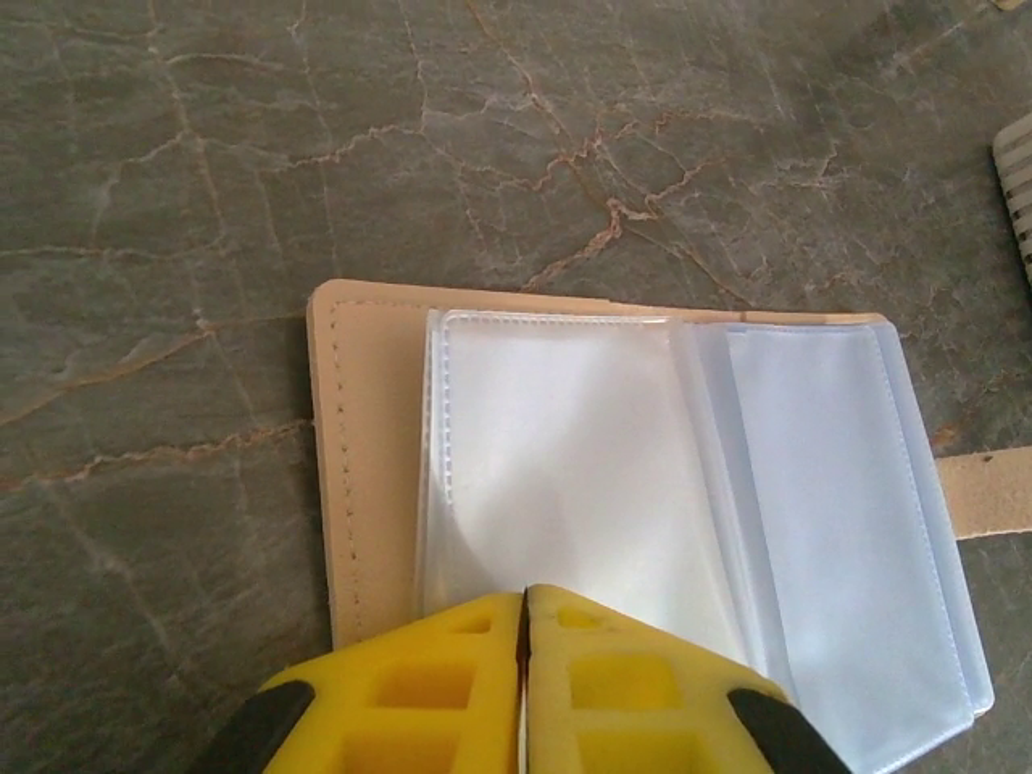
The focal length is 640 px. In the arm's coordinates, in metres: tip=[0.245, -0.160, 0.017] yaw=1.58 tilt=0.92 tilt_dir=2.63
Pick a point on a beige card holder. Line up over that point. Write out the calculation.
Beige card holder: at (366, 326)
Going straight down, the gripper lands at: (487, 621)
Gap right in the image ≈ -0.024 m
Gap up in the image ≈ 0.045 m
Image right, in the arm's axes = (cos(yaw), sin(yaw)) = (cos(1.58), sin(1.58)) = (-0.009, 1.000)
Image up, in the arm's axes = (-sin(yaw), cos(yaw)) = (-1.000, -0.009)
Move = gap right × image right + gap up × image up = -0.024 × (-0.009, 1.000) + 0.045 × (-1.000, -0.009) = (-0.045, -0.024) m
Target = tip + move = (0.245, -0.160) + (-0.045, -0.024) = (0.200, -0.184) m
Length of the move = √((-0.045)² + (-0.024)²) = 0.051 m
Lined up before the move (within 0.02 m)? 0.051 ≥ 0.02, so no
